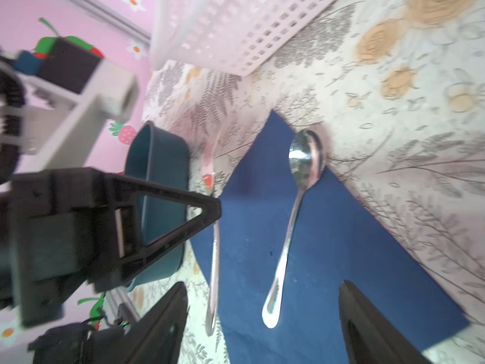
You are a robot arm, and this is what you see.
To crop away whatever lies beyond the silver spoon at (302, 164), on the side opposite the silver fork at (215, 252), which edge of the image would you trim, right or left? right
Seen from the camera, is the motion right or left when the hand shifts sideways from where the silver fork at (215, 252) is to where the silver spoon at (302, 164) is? right
